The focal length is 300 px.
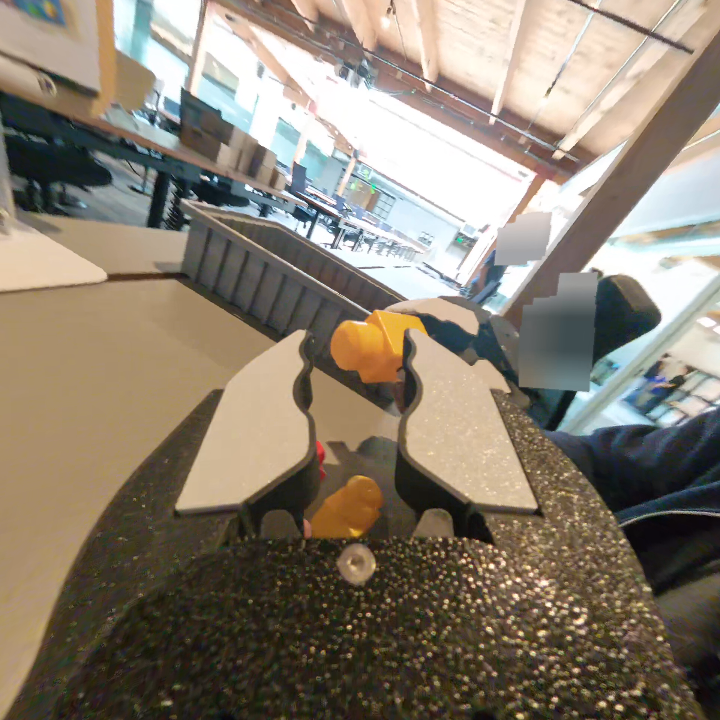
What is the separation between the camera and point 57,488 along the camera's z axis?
171mm

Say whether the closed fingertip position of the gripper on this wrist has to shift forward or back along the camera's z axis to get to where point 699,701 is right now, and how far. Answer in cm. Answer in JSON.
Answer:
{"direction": "forward", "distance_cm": 5.7}

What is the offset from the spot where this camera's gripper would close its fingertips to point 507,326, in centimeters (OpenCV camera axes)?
(12.8, -1.7, 11.9)

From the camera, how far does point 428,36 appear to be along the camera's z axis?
13.474 feet

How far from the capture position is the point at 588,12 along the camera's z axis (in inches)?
112.27

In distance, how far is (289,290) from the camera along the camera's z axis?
42.8 cm

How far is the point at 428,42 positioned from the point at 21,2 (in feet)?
18.825

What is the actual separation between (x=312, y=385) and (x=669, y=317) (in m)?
3.635

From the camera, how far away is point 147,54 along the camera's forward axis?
4904mm

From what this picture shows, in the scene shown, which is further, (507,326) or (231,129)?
(231,129)

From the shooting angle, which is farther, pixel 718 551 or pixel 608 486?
pixel 608 486

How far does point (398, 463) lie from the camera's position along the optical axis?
75mm

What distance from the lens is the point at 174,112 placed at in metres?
4.533

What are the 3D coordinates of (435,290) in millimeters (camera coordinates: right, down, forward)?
(526, -482, 2103)

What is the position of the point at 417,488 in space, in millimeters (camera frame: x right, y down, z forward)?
(13, 30, 70)

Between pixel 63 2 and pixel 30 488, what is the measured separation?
1.427 ft

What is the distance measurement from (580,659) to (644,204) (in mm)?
5763

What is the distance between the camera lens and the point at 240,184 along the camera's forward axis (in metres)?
2.271

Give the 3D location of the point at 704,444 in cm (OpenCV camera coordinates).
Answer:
(33.6, 8.2, 29.4)

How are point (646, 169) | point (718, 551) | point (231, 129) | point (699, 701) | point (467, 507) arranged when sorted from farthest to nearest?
point (231, 129) → point (646, 169) → point (718, 551) → point (699, 701) → point (467, 507)

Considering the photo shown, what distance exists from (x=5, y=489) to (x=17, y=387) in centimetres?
8.2

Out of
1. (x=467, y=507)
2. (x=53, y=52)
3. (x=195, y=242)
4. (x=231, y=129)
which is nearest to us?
(x=467, y=507)

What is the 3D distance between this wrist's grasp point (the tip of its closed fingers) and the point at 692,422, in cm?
40.3

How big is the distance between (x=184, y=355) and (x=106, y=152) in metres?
1.740

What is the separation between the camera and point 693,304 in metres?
2.399

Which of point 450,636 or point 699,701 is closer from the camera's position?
point 450,636

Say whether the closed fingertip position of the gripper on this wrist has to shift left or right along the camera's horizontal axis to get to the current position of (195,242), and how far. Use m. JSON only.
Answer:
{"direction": "left", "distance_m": 0.240}
